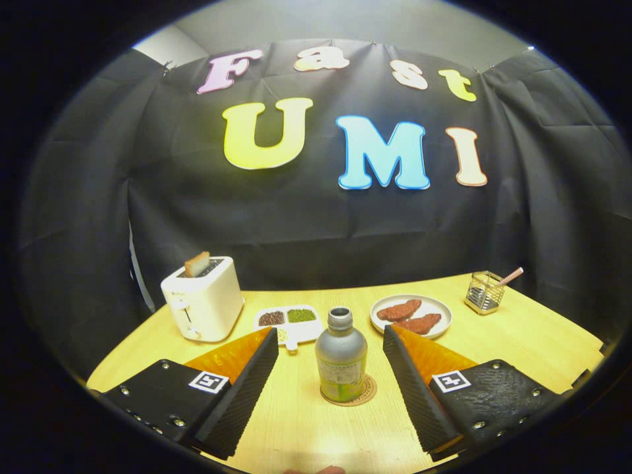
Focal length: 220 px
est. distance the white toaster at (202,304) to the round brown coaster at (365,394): 33.7 centimetres
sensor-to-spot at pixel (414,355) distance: 9.2 centimetres
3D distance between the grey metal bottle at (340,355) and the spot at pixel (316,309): 35.3 centimetres
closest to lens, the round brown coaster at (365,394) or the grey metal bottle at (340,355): the grey metal bottle
